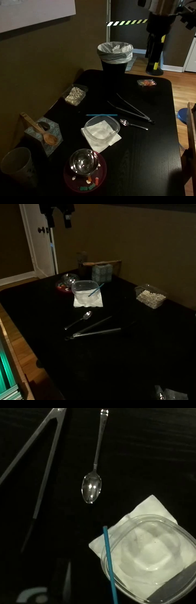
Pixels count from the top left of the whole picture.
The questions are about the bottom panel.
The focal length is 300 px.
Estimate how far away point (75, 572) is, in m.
0.64
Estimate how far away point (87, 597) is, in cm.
66.5
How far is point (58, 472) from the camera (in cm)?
55.7
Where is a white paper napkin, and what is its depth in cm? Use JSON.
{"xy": [149, 505], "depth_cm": 55.8}
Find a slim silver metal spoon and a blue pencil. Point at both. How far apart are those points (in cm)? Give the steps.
Slim silver metal spoon: at (95, 467), depth ~ 54.1 cm
Blue pencil: at (110, 569), depth ~ 51.3 cm
Gap in the image plane ~ 18.4 cm
Depth gap = 54.1 - 51.3 = 2.8 cm
Distance = sqrt(gap in the image plane**2 + depth gap**2) = sqrt(18.4**2 + 2.8**2) = 18.6 cm
